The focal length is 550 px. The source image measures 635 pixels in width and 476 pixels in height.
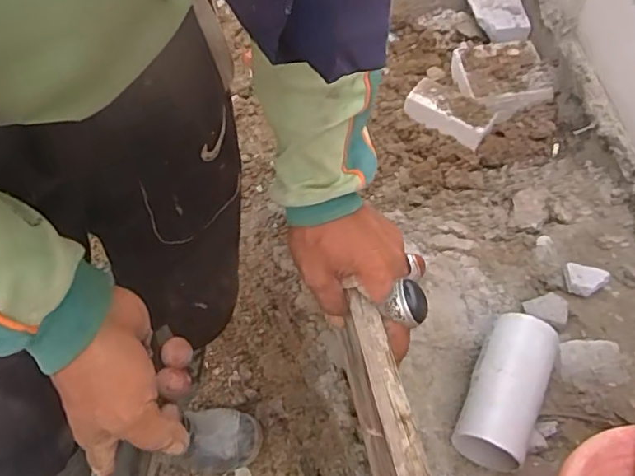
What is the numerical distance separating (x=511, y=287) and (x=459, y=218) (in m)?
0.175

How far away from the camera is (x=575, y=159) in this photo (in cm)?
123.9

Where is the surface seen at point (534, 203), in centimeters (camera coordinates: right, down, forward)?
(39.4, -6.2, 102.7)

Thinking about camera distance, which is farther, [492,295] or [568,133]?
[568,133]

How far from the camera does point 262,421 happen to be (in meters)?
0.951

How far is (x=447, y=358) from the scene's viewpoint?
847 mm

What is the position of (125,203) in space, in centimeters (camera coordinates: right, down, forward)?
(-17.0, -3.1, 48.2)

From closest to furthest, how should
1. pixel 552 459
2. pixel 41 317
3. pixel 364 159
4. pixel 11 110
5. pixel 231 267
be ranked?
pixel 41 317 → pixel 11 110 → pixel 364 159 → pixel 231 267 → pixel 552 459

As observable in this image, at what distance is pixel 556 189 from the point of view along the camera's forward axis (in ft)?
3.656

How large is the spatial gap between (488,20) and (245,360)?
1.134 meters

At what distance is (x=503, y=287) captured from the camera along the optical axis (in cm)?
91.7

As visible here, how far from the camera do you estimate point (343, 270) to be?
434 mm

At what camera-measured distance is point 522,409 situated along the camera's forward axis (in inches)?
27.98

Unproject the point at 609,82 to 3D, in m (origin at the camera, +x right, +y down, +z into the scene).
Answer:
(0.573, -0.305, 1.116)

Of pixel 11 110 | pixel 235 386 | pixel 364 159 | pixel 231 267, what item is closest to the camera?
pixel 11 110

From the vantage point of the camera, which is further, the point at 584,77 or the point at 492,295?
the point at 584,77

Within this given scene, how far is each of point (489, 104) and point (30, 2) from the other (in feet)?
3.955

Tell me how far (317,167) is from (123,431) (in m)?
0.226

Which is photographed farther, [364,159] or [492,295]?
[492,295]

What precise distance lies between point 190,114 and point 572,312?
0.707m

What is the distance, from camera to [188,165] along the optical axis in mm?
490

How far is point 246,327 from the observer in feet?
3.386

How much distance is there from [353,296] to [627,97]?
0.877 m
